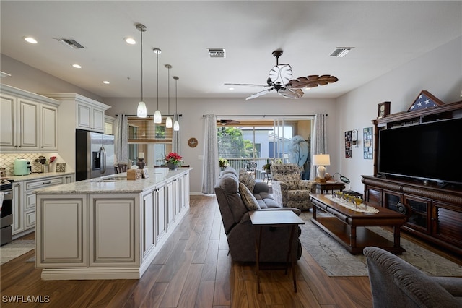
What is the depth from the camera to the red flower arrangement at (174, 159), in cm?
451.2
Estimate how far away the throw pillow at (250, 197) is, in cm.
261.4
